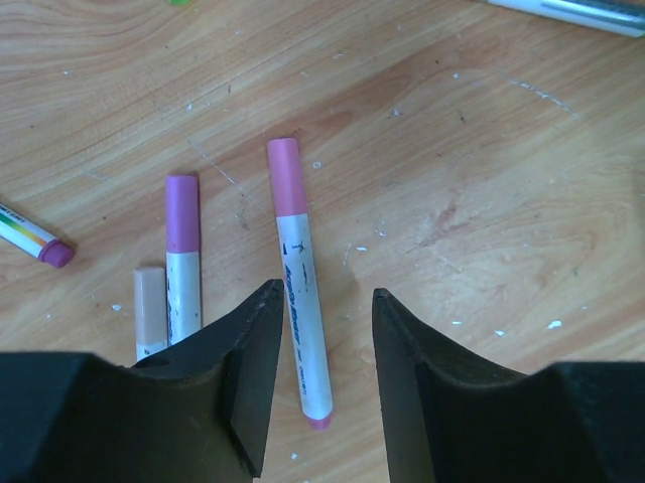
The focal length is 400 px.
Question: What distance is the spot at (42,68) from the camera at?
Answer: 0.154m.

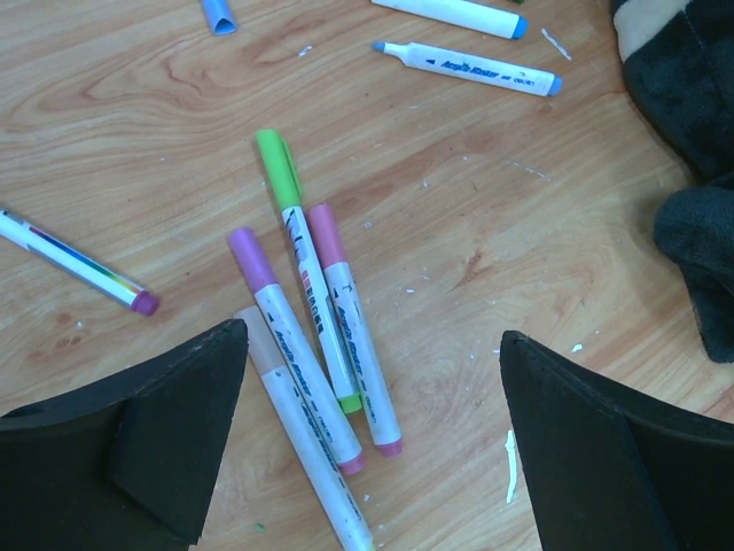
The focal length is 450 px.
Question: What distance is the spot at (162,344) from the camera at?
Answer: 0.202m.

